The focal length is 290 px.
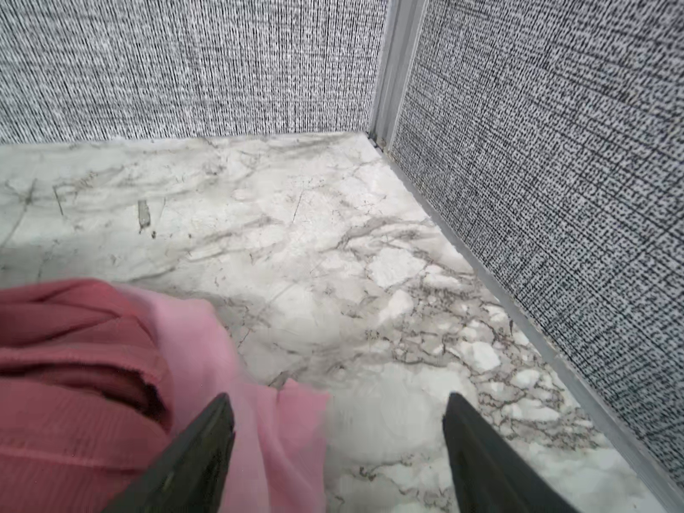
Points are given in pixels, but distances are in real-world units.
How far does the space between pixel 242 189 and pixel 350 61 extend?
0.263 m

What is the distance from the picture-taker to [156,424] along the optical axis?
100mm

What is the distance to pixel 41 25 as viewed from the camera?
0.297 m

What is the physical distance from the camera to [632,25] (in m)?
0.197

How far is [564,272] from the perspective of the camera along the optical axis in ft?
0.889

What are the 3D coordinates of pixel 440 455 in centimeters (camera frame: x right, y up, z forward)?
(5.8, -11.0, 17.4)

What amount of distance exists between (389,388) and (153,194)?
28.1 cm

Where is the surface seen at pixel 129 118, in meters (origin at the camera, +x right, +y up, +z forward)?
(-0.280, 0.171, 0.373)

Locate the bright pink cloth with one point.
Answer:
[209,338]

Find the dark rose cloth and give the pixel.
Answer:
(31, 355)

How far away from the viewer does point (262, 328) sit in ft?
0.693

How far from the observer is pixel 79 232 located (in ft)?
0.809

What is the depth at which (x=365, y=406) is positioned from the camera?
7.31 inches

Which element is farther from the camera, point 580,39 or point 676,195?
point 580,39

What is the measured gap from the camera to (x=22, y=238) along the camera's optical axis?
0.235 m

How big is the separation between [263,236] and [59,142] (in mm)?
280

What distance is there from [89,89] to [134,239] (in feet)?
0.772

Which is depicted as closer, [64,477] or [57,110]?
[64,477]

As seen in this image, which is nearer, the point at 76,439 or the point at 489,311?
the point at 76,439
